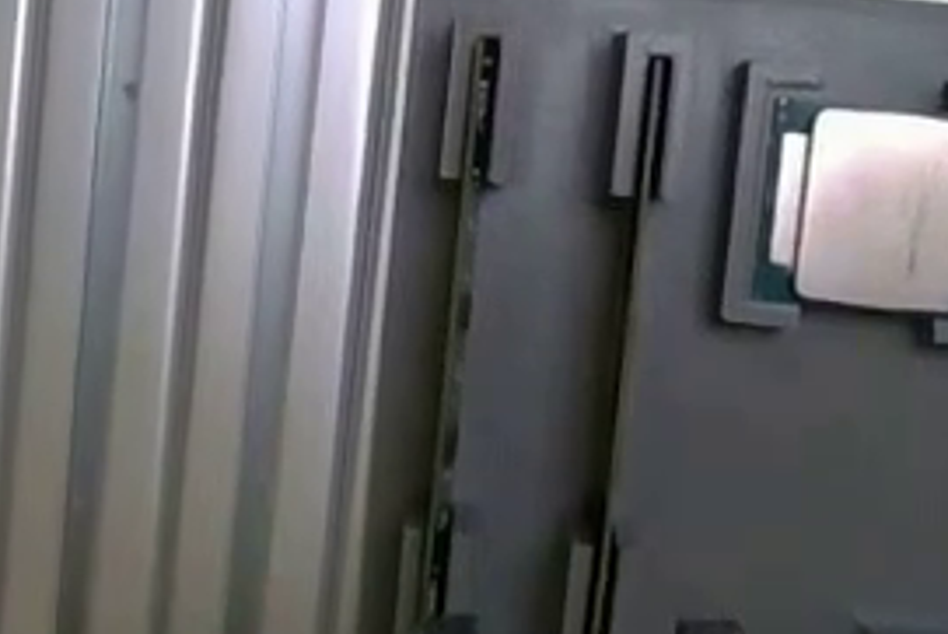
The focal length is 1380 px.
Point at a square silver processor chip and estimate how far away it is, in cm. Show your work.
Pixel: (890, 183)
Endpoints: (875, 305), (889, 113)
Apparent size = sqrt((889 - 875)^2 + (305 - 113)^2) = 193 px
Physical size ≈ 4.2 cm
Depth = focal length * physical size / apparent size = 1380 * 4.2 / 193 = 30.0 cm
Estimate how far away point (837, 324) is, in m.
0.31
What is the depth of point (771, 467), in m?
0.32
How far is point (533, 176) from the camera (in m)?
0.31
